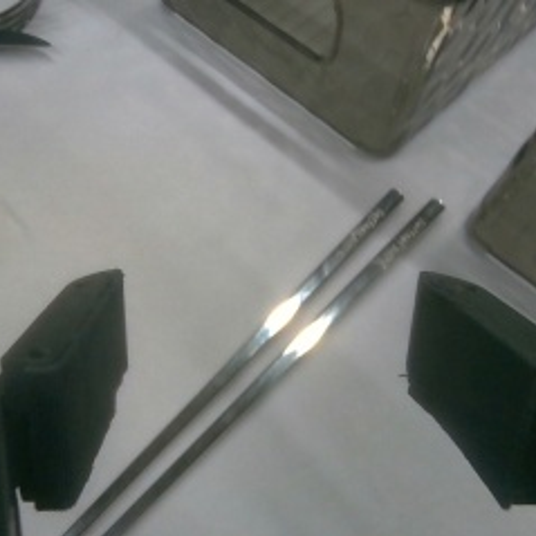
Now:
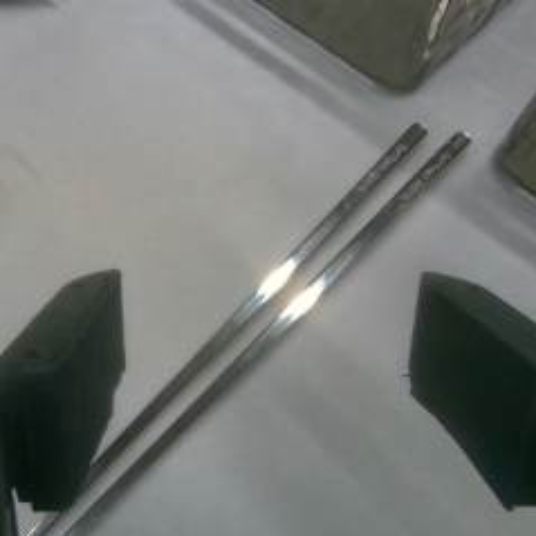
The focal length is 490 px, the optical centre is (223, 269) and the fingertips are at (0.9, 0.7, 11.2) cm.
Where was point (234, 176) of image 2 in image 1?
[219, 234]
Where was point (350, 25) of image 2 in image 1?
[333, 91]
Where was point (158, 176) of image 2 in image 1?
[146, 231]
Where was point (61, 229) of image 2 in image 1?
[50, 284]
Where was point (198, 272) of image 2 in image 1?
[187, 325]
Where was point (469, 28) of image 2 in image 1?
[446, 98]
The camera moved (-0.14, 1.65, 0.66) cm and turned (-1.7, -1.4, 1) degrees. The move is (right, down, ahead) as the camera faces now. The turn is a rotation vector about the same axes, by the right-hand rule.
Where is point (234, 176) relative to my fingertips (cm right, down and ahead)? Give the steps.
In image 1: (219, 234)
Lens distortion: small
Without the rotation = (219, 234) rotated by (1.7, 1.4, -1) degrees = (230, 219)
Shift in y = 219 - 176 = 43 px
Pixels from centre = 219 - 269 = -50 px
Depth = (focal length * move down - pixels from centre * move ahead) / shift = (490 * 1.65 - (-50) * 0.66) / 43 = (808.5 - (-33)) / 43 = 841.5 / 43 = 19.6 cm
Right of the camera = (x - centre x) * depth / focal length = (234 - 223) * 19.6 / 490 = 0.4 cm
Down from the camera = (y - centre y) * depth / focal length = (176 - 269) * 19.6 / 490 = -3.7 cm
Offset = (right, down, depth) - fingertips = (0.4, -3.7, 19.6) - (0.9, 0.7, 11.2) = (-0.5, -4.4, 8.4) cm
Would closing now pinch that exact spot? no
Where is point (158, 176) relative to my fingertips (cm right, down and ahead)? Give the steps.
In image 1: (146, 231)
Lens distortion: small
Without the rotation = (146, 231) rotated by (1.7, 1.4, -1) degrees = (157, 218)
Shift in y = 218 - 176 = 42 px
Pixels from centre = 218 - 269 = -51 px
Depth = (focal length * move down - pixels from centre * move ahead) / shift = (490 * 1.65 - (-51) * 0.66) / 42 = (808.5 - (-33.66)) / 42 = 842.16 / 42 = 20.1 cm
Right of the camera = (x - centre x) * depth / focal length = (158 - 223) * 20.1 / 490 = -2.7 cm
Down from the camera = (y - centre y) * depth / focal length = (176 - 269) * 20.1 / 490 = -3.8 cm
Offset = (right, down, depth) - fingertips = (-2.7, -3.8, 20.1) - (0.9, 0.7, 11.2) = (-3.6, -4.5, 8.9) cm
Would closing now pinch that exact spot? no
